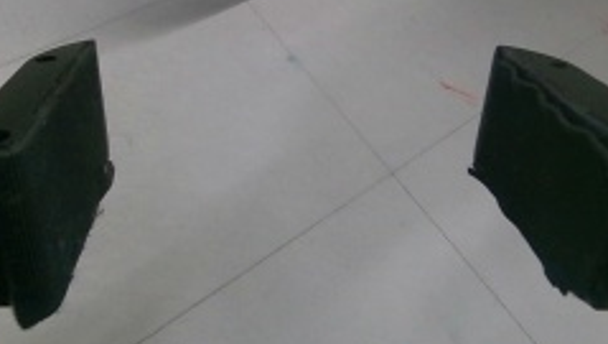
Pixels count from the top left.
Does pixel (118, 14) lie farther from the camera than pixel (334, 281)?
Yes.
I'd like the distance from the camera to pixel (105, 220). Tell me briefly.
The camera sees pixel (105, 220) at a depth of 15 centimeters.
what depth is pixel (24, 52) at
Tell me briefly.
Pixel (24, 52) sits 16 centimeters from the camera.
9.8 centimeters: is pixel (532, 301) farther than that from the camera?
Yes.
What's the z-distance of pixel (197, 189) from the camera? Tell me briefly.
In this image, the depth of pixel (197, 189) is roughly 15 centimeters.
